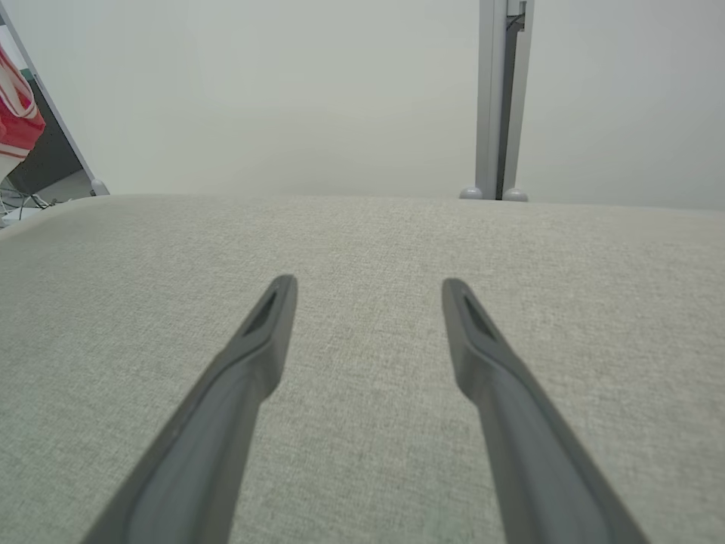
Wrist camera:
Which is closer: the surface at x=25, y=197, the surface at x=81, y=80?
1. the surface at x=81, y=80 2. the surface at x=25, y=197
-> 1
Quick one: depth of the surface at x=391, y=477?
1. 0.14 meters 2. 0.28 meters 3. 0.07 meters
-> 1
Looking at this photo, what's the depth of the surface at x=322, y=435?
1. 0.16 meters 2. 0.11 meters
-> 1
